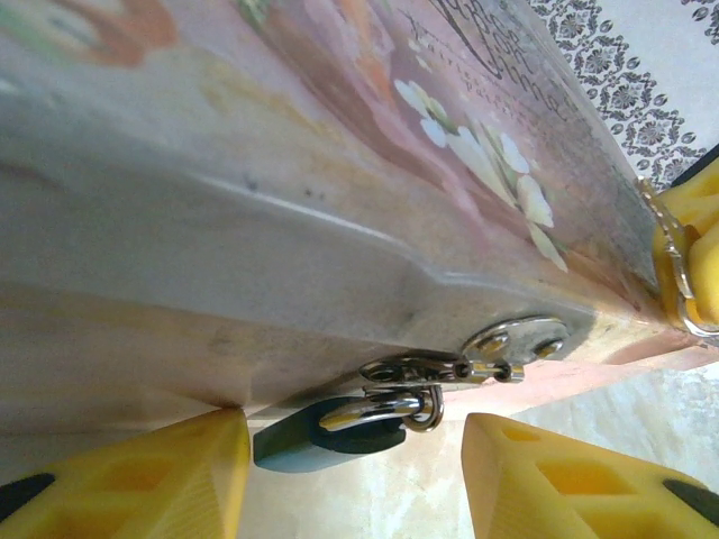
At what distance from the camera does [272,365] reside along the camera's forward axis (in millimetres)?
66

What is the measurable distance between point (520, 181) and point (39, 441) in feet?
0.328

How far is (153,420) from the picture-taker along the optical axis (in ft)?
0.286

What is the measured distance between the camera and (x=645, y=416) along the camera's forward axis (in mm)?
290

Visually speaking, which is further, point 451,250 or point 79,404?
point 79,404

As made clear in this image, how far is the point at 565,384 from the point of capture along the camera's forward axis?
0.139 meters

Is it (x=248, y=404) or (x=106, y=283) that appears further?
(x=248, y=404)

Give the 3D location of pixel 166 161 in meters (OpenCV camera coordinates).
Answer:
(-0.012, -0.007, 0.029)

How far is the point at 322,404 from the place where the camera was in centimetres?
8.8

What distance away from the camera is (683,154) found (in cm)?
56.7

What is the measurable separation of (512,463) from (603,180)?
0.082 metres

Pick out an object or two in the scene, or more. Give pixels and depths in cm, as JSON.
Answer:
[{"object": "key", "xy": [671, 253], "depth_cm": 8.7}, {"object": "silvery shackle", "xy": [382, 407], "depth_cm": 7.9}, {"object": "pink illustrated box", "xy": [337, 168], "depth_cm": 4.1}, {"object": "padlock", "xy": [326, 438], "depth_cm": 8.6}, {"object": "metal hasp", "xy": [449, 370], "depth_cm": 7.3}]

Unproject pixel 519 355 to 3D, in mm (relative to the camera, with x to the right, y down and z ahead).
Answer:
(27, 13, 71)

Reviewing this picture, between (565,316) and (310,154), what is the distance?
4.7cm

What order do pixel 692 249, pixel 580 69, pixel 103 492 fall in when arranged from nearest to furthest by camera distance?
pixel 103 492 → pixel 692 249 → pixel 580 69

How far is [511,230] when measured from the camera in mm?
60

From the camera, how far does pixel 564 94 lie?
14.0cm

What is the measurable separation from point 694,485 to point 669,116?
2.158 feet
